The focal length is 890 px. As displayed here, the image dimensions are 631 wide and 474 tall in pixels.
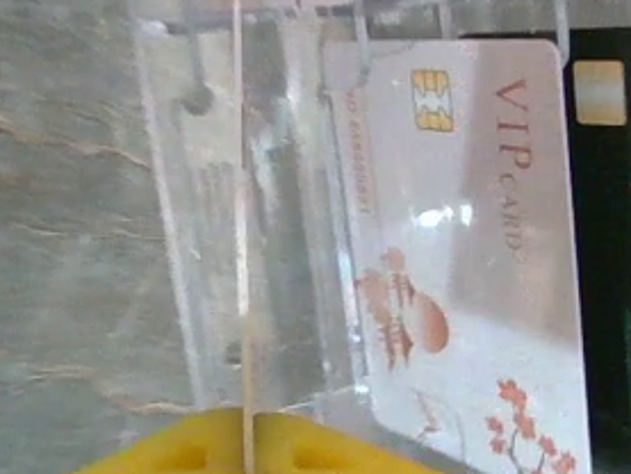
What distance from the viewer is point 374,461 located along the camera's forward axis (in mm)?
82

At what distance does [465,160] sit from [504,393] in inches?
1.76

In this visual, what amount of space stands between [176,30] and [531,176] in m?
0.09

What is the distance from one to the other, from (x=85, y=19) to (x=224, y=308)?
0.07 meters

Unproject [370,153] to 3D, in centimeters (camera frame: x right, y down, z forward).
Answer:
(1.0, -1.6, 17.3)

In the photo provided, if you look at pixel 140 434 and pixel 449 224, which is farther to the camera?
pixel 140 434

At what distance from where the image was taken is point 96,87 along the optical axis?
0.19 metres

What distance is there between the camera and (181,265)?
207 mm

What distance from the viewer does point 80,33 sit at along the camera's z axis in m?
0.18

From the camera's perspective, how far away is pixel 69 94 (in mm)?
188

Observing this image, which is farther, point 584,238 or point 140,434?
point 140,434

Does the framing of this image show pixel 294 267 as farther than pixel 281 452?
Yes

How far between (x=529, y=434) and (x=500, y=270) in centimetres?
3.2

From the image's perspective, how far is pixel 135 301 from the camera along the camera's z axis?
206mm

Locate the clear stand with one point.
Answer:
[174, 149]

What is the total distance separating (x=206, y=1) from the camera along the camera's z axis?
18.4 centimetres

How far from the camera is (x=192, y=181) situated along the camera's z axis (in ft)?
0.66

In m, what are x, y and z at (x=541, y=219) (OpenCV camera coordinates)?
(0.038, -0.003, 0.154)
